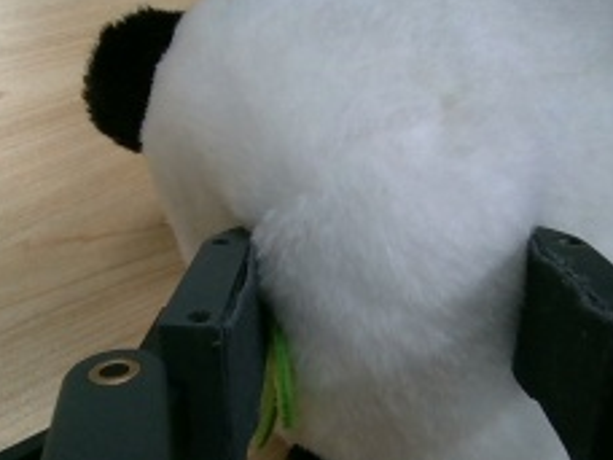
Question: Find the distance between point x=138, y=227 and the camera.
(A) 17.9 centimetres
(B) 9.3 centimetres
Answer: (A)

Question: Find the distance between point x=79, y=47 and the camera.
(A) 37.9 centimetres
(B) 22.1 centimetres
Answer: (B)

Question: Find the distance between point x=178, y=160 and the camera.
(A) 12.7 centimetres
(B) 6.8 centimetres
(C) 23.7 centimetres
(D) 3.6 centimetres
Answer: (A)

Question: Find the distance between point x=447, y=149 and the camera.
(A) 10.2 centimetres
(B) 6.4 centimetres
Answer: (A)

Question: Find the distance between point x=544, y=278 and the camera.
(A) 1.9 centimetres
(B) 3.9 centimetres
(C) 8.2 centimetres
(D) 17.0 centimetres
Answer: (C)

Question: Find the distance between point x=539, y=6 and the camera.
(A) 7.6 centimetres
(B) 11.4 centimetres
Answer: (B)

